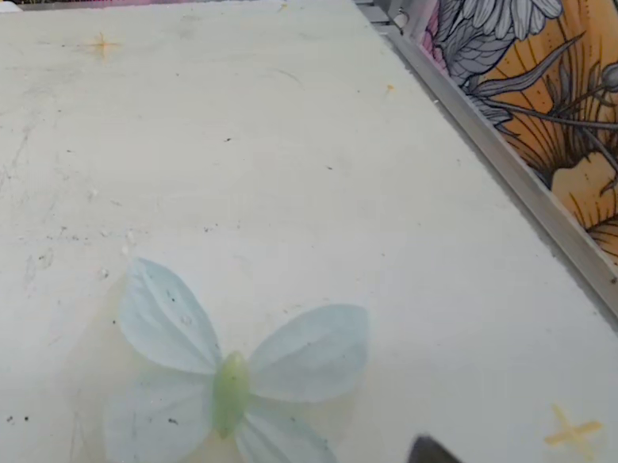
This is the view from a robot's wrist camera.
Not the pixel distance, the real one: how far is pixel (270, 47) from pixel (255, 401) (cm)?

23.8 cm

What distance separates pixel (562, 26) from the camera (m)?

0.384 m

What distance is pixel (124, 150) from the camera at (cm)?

27.8 cm

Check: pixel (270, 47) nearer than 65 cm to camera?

yep

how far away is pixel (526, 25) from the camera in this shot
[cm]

40.8 cm

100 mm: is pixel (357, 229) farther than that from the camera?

yep

